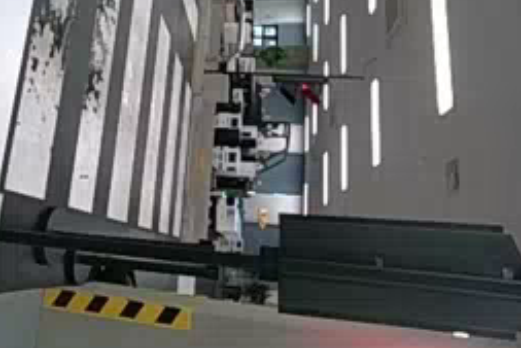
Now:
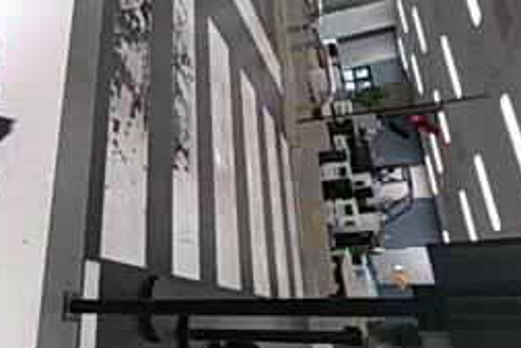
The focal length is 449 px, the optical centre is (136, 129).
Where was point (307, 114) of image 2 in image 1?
[214, 66]
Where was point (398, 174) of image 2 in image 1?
[280, 130]
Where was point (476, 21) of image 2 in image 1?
[371, 9]
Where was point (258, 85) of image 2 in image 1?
[174, 30]
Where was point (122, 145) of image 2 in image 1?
[38, 83]
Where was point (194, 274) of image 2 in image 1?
[87, 207]
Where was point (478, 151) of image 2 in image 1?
[346, 123]
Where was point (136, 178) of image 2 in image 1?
[47, 116]
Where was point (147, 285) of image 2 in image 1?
[44, 215]
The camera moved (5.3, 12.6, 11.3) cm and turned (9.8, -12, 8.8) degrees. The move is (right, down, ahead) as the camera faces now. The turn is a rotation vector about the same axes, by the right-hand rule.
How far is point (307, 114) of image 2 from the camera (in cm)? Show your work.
Same point in image 1: (214, 66)
Lens distortion: small
With the camera's turn undone = (214, 66) rotated by (-9.8, 12, -8.8) degrees = (309, 123)
Disparity in y = 123 - 114 = 9 px, too small to triangulate
Depth ≈ 703.4 cm
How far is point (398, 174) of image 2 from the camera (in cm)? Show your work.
Same point in image 1: (280, 130)
Lens distortion: small
With the camera's turn undone = (280, 130) rotated by (-9.8, 12, -8.8) degrees = (400, 179)
Disparity in y = 179 - 174 = 5 px, too small to triangulate
Depth ≈ 1008.7 cm
